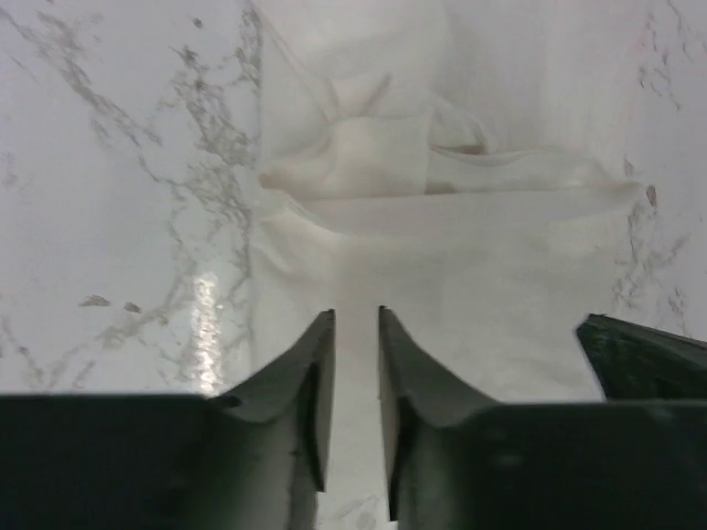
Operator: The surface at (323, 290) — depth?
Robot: 26.4 cm or so.
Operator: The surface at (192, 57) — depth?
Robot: 24.8 cm or so.
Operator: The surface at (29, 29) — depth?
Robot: 23.7 cm or so.
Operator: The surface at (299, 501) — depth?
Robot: 6.6 cm or so.
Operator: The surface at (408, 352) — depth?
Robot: 10.4 cm or so.
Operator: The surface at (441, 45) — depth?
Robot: 26.6 cm or so.
